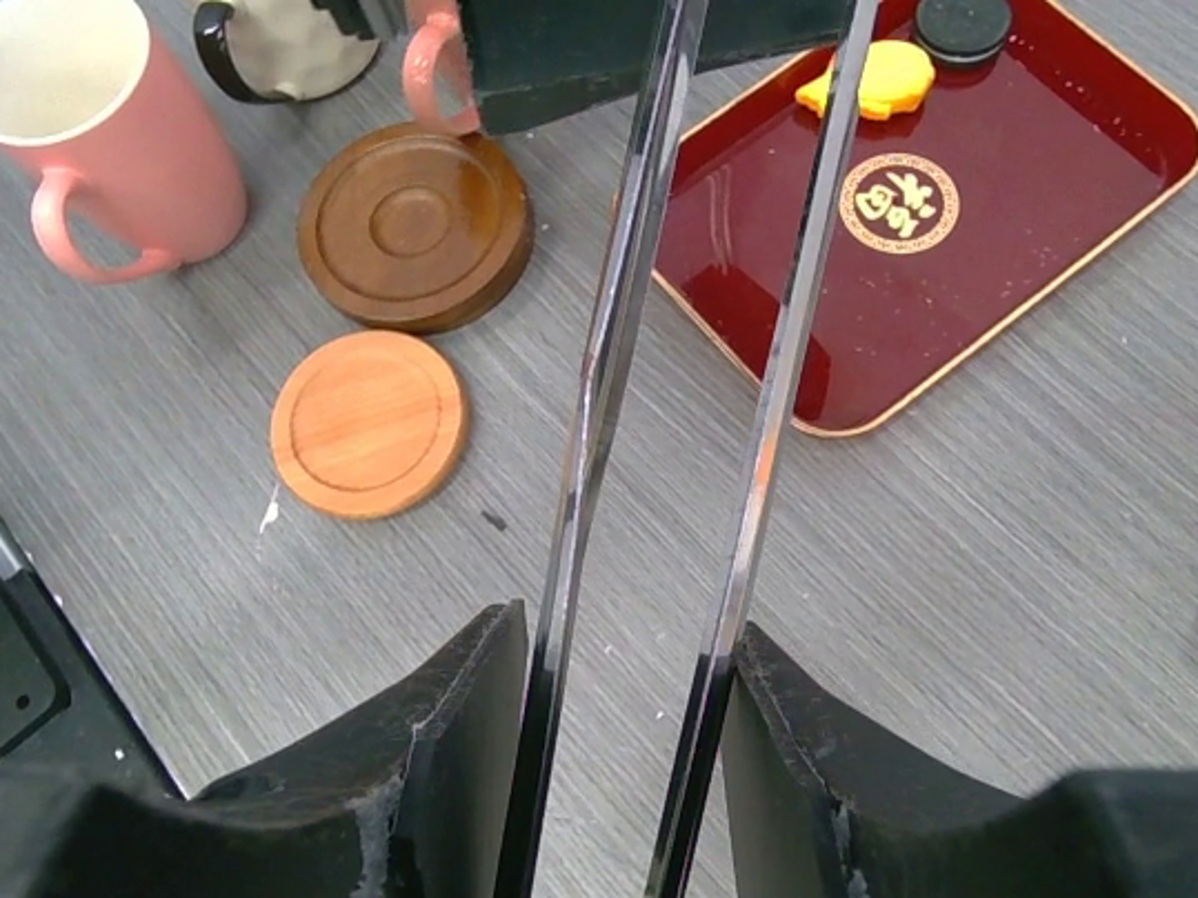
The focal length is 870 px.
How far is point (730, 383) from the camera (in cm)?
39.3
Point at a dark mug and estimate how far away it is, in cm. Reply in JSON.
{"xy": [278, 45], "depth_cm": 41.8}
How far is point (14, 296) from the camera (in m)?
0.439
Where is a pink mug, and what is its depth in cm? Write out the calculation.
Pixel: (87, 134)
Edges: (34, 174), (189, 78)
Span in pixels = √((189 - 34)² + (174 - 78)²) = 182 px
Actual span ≈ 7.5 cm
Distance from the camera = focal length · actual span / span in pixels = 870 · 7.5 / 182 = 35.9 cm
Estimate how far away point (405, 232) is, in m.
0.409
